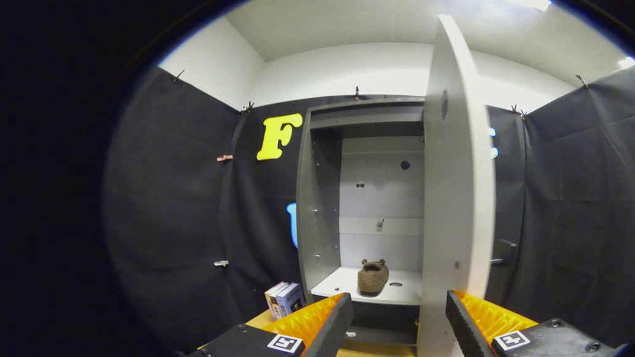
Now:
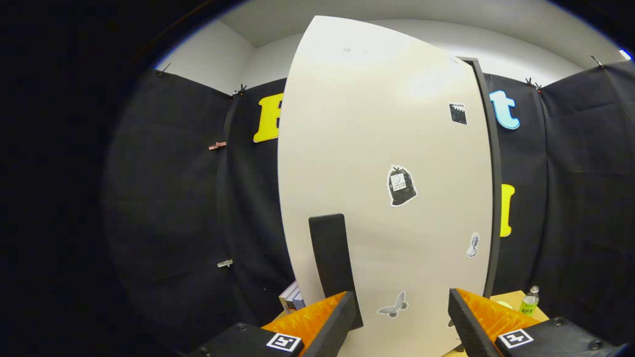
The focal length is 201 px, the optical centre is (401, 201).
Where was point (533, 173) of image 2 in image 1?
[510, 201]
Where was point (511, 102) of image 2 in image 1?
[492, 132]
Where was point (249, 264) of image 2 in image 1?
[242, 266]
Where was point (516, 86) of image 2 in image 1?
[500, 114]
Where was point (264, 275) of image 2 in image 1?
[256, 278]
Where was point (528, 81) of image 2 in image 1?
[514, 108]
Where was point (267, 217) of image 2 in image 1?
[265, 227]
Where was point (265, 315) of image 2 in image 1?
[251, 312]
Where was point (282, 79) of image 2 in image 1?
[287, 101]
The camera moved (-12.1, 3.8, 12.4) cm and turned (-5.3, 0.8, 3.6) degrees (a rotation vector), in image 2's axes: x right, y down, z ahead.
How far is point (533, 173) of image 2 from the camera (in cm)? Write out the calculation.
In image 1: (510, 201)
Lens distortion: too large to triangulate
Depth by eye ≈ 85.9 cm
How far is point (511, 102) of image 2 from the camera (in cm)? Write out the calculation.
In image 1: (492, 132)
Lens distortion: too large to triangulate
Depth by eye ≈ 79.8 cm
